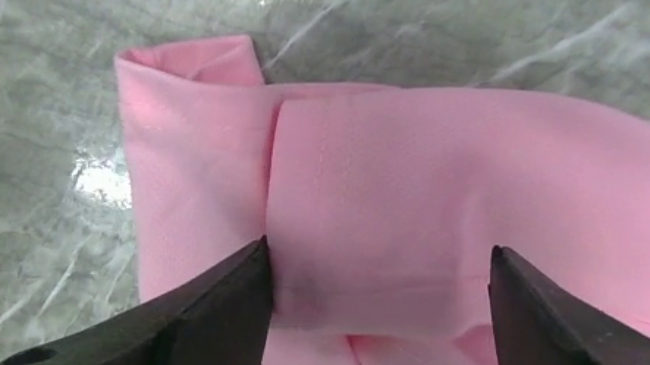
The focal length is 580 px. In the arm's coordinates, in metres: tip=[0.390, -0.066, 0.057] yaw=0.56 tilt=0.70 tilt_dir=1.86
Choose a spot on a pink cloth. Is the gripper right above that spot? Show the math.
Pink cloth: at (382, 191)
Where the gripper would land: (370, 235)
Offset right in the picture ~ 0.004 m
Offset up in the picture ~ 0.013 m
Picture right, in the arm's axes = (cos(yaw), sin(yaw)) = (cos(0.56), sin(0.56)) = (0.847, 0.531)
Picture up, in the arm's axes = (-sin(yaw), cos(yaw)) = (-0.531, 0.847)
Move = offset right * picture right + offset up * picture up = 0.004 * (0.847, 0.531) + 0.013 * (-0.531, 0.847) = (-0.004, 0.013) m
Target = tip + move = (0.390, -0.066) + (-0.004, 0.013) = (0.386, -0.053) m
Distance to move = sqrt((-0.004)**2 + 0.013**2) = 0.014 m
Lined up (within 0.02 m)? 0.014 < 0.02, so yes
